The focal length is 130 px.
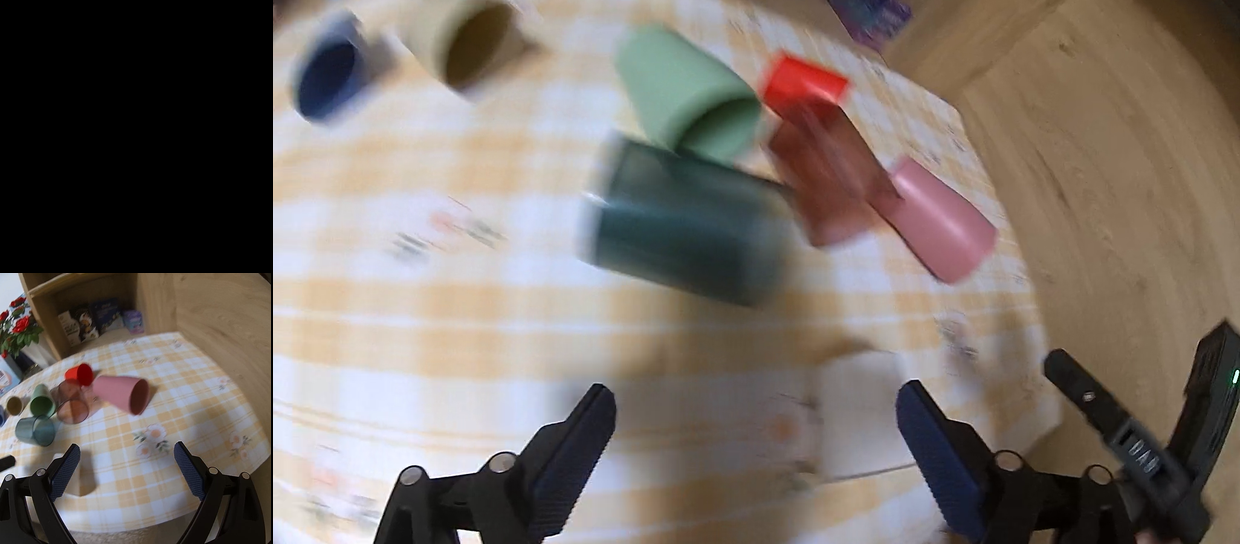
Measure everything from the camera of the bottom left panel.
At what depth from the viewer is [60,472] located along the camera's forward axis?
6.9cm

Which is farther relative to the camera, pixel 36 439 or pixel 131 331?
pixel 131 331

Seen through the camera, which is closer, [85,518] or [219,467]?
[85,518]

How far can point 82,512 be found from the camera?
15.1 cm

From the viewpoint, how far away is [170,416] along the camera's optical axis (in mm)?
246

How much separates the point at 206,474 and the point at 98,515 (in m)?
0.185

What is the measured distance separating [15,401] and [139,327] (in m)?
0.620

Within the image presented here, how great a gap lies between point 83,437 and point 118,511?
158 mm

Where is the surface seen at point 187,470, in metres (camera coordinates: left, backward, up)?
(-0.040, -0.084, -0.046)

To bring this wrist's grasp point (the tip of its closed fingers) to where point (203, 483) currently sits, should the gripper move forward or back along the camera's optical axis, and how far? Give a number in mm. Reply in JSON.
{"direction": "back", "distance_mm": 66}

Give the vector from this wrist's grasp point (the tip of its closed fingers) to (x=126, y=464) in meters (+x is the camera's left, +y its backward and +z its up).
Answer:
(0.005, -0.073, -0.054)

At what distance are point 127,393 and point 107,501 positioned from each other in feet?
0.595

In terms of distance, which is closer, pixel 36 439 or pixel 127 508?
pixel 127 508

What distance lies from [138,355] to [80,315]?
43.4 centimetres

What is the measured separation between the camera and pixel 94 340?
0.603 meters

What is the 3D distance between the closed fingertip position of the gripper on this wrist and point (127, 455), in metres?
0.092

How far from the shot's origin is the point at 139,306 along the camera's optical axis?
1.531ft

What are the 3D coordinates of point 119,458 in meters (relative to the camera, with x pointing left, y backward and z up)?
(0.027, -0.209, -0.086)

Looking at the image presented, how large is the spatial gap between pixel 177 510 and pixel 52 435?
0.956 feet

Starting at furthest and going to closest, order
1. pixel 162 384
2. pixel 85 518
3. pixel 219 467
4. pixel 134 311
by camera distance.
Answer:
pixel 134 311, pixel 162 384, pixel 219 467, pixel 85 518

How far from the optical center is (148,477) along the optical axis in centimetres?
18.3

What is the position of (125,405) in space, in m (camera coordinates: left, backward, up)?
(0.017, -0.217, 0.005)

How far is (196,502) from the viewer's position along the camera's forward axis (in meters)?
0.144

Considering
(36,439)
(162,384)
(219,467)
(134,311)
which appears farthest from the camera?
(134,311)

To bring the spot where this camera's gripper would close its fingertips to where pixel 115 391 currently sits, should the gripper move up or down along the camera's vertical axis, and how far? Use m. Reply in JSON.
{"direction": "up", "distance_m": 0.070}

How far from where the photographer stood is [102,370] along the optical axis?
0.370 meters

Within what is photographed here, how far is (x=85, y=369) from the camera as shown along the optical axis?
313 mm
